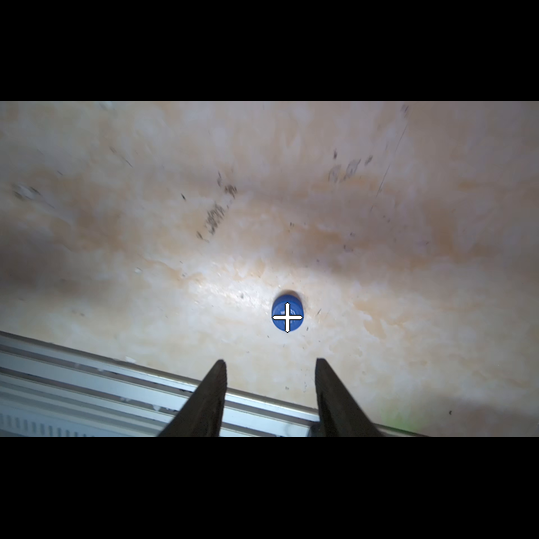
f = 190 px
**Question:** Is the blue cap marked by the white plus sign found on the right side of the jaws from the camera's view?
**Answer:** yes

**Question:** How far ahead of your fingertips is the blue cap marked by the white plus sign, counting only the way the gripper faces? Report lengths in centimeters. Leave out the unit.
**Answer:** 7.9

